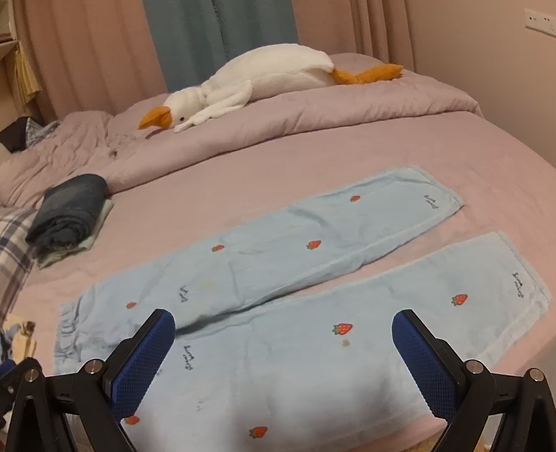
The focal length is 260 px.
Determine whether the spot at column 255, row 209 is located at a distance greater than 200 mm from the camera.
yes
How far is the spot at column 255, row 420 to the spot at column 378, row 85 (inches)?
My estimate is 33.6 in.
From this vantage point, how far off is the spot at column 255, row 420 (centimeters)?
The camera is 19.9 cm from the spot at column 255, row 420.
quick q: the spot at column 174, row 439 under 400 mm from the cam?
yes
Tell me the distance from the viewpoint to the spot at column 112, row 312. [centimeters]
The spot at column 112, row 312 sits about 33.2 cm away.
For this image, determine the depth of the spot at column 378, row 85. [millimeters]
It's 679 mm away.
